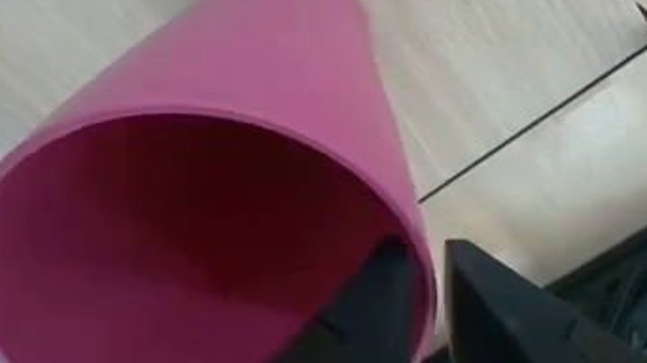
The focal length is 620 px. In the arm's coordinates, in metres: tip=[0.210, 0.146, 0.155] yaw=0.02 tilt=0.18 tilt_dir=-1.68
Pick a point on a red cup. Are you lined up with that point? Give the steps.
Red cup: pixel (180, 218)
Spot straight below the gripper: (420, 18)
Error right in the picture: about -0.063 m
Error up in the picture: about -0.023 m
Picture right, in the arm's axes = (cos(yaw), sin(yaw)) = (cos(0.02), sin(0.02)) = (1.000, 0.020)
Picture up, in the arm's axes = (-sin(yaw), cos(yaw)) = (-0.020, 1.000)
Move = error right * picture right + error up * picture up = -0.063 * (1.000, 0.020) + (-0.023) * (-0.020, 1.000) = (-0.063, -0.024) m
Goal = tip + move = (0.210, 0.146) + (-0.063, -0.024) = (0.147, 0.122) m
Length of the move = sqrt((-0.063)^2 + (-0.024)^2) = 0.067 m
Lined up (within 0.02 m)? 0.067 >= 0.02, so no
